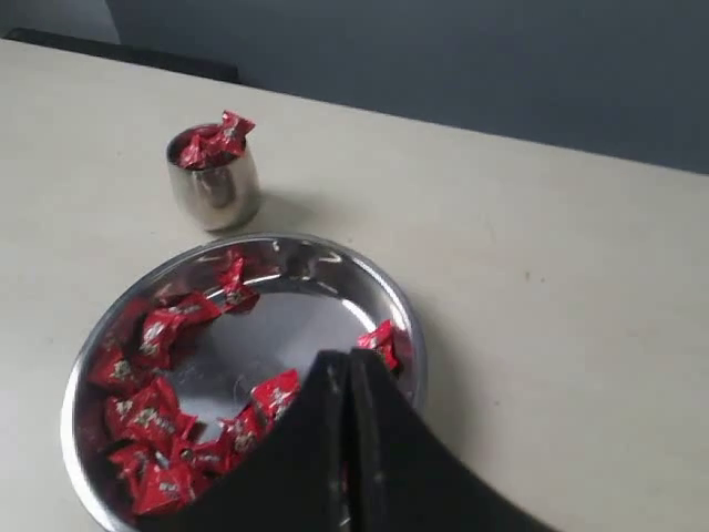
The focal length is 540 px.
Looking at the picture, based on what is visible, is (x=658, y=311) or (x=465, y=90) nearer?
(x=658, y=311)

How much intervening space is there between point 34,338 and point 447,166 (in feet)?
1.285

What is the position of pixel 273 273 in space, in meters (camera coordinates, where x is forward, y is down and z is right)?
(0.450, 0.025, -0.066)

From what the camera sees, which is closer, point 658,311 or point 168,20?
point 658,311

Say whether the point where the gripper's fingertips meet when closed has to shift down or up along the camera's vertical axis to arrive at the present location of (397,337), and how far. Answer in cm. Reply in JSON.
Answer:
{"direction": "down", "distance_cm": 3.5}

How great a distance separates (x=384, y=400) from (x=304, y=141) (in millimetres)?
514

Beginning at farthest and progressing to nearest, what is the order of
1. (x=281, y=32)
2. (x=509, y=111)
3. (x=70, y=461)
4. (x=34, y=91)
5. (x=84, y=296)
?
(x=281, y=32), (x=509, y=111), (x=34, y=91), (x=84, y=296), (x=70, y=461)

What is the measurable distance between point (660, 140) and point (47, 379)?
0.808 meters

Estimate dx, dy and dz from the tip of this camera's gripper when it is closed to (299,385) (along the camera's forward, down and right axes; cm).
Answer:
(26.0, 6.7, -3.6)

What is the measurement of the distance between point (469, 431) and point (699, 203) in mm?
314

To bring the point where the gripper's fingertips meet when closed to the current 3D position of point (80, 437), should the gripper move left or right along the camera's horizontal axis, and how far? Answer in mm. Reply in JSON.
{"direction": "left", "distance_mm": 166}

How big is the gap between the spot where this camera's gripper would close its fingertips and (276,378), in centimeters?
27.5

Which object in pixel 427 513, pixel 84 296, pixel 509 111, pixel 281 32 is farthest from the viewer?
pixel 281 32

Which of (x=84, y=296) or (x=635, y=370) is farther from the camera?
(x=84, y=296)

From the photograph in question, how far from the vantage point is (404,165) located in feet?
1.807

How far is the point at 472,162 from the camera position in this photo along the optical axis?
0.550 m

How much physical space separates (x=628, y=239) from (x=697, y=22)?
36.4 centimetres

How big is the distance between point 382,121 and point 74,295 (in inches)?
13.75

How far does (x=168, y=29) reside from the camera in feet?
3.395

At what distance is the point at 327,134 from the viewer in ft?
1.940

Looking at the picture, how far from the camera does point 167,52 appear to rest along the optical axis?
1077 mm

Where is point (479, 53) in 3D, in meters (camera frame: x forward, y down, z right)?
(0.795, -0.274, 0.183)

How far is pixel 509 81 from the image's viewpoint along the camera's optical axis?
2.630ft

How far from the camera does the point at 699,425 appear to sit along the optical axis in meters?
0.361

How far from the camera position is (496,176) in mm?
533

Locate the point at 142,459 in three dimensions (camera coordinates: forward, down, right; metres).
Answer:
(0.341, 0.134, -0.130)

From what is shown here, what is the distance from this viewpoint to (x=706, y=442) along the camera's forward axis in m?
0.353
